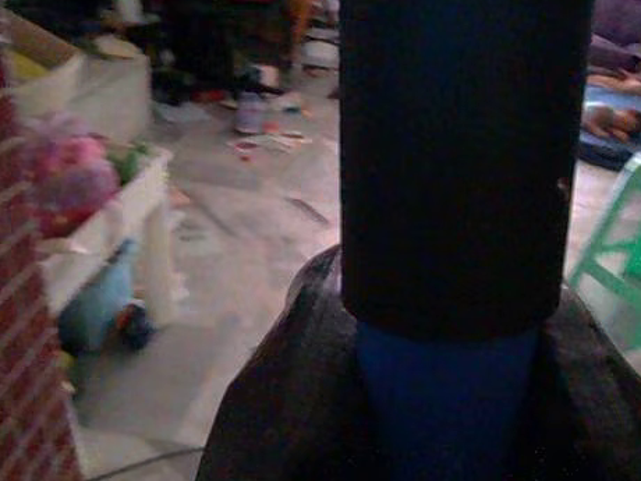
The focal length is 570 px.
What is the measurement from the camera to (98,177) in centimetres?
90.5

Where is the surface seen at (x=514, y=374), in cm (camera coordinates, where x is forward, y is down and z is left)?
(6.2, 1.5, -2.2)

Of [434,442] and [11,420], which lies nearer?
[434,442]

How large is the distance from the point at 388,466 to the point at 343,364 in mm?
14

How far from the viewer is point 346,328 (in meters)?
0.07

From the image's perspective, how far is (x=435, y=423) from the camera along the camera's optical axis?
6.2 centimetres

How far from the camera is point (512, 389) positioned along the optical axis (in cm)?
6.2

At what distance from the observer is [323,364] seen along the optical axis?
0.06m

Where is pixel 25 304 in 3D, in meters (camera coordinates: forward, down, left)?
(0.667, 0.072, 0.328)

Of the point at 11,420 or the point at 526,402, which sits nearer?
the point at 526,402

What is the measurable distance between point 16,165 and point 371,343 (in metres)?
0.64

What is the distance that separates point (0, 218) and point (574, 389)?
643 mm

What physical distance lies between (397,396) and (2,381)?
0.69 meters

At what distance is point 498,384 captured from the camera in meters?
0.06

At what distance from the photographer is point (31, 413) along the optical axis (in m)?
0.72

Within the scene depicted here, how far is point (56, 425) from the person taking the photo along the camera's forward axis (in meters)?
0.78

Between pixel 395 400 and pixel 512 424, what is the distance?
15mm

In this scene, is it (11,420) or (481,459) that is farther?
(11,420)

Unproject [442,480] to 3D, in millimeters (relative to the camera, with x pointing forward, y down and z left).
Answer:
(66, 28, -14)

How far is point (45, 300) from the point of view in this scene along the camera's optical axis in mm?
710
